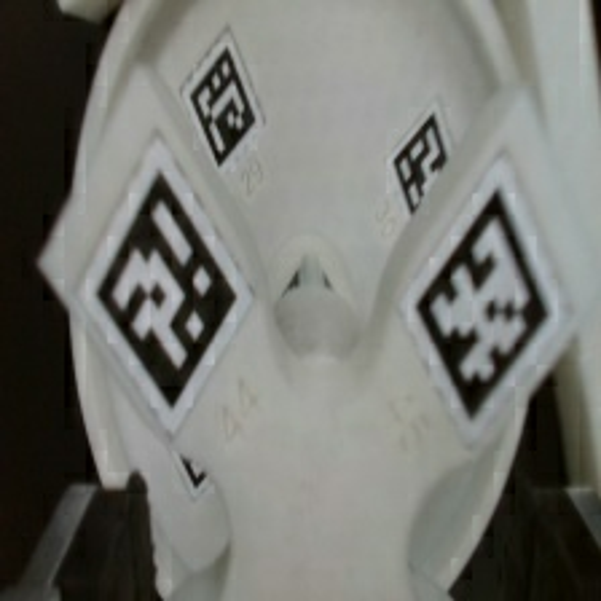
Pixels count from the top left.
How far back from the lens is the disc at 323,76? Its depth is about 178 millimetres.
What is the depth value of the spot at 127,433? The spot at 127,433 sits about 200 millimetres away.
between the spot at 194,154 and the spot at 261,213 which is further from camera The spot at 261,213 is further away.
